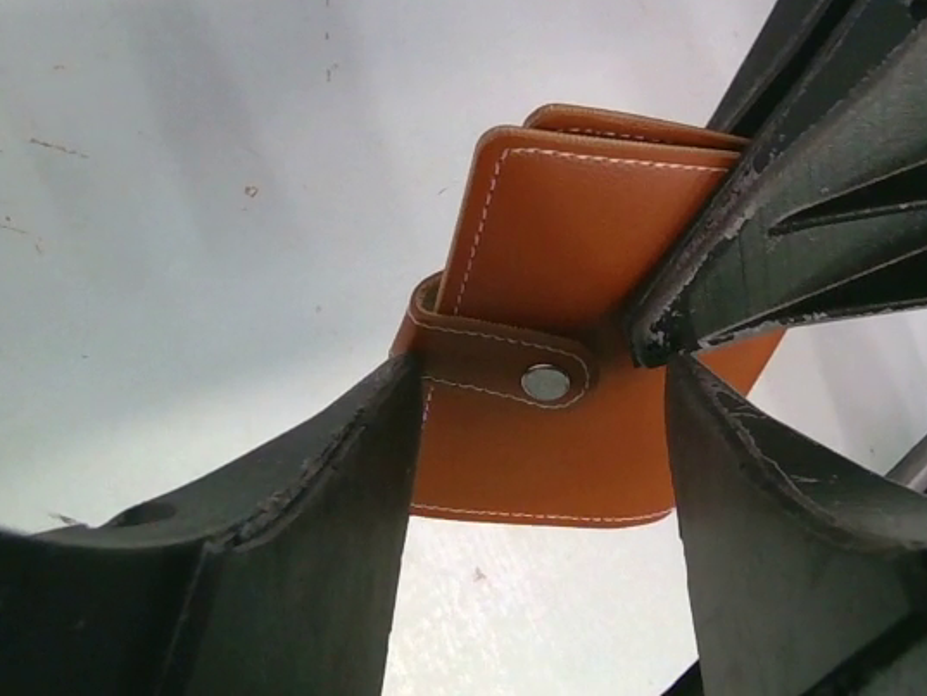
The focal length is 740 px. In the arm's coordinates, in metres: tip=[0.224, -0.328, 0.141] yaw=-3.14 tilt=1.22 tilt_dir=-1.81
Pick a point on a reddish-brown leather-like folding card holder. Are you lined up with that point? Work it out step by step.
Reddish-brown leather-like folding card holder: pixel (592, 182)
Where the gripper would land, going straight down: (541, 372)
Error right in the picture ~ -0.011 m (measured parallel to the ground, though from here the point appears right of the landing spot)
Error up in the picture ~ 0.027 m
Picture right, in the arm's axes = (cos(yaw), sin(yaw)) = (cos(-3.14), sin(-3.14)) = (-1.000, -0.002)
Picture up, in the arm's axes = (-sin(yaw), cos(yaw)) = (0.002, -1.000)
Move = error right * picture right + error up * picture up = -0.011 * (-1.000, -0.002) + 0.027 * (0.002, -1.000) = (0.011, -0.027) m
Target = tip + move = (0.224, -0.328) + (0.011, -0.027) = (0.235, -0.355) m
Distance to move = sqrt(0.011**2 + (-0.027)**2) = 0.029 m
Lined up (within 0.02 m)? 0.029 >= 0.02, so no
